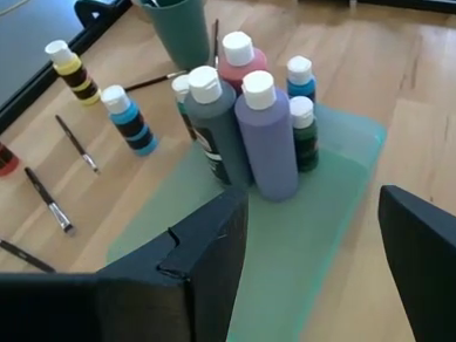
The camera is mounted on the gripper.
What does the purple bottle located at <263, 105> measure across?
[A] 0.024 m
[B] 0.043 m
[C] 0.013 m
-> B
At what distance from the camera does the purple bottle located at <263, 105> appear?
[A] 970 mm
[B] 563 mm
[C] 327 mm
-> C
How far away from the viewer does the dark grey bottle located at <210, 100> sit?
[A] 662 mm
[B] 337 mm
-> B
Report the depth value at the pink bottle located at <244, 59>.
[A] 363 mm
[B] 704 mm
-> A
